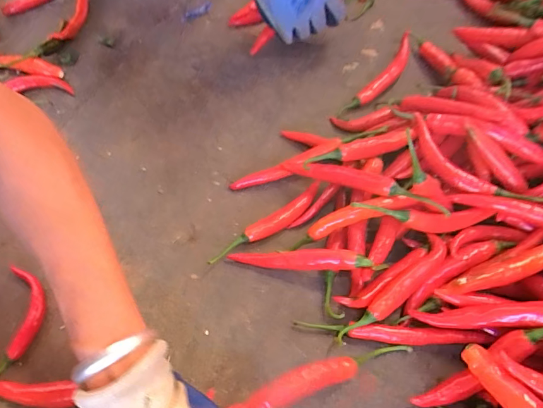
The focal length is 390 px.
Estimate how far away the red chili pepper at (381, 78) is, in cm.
49.9
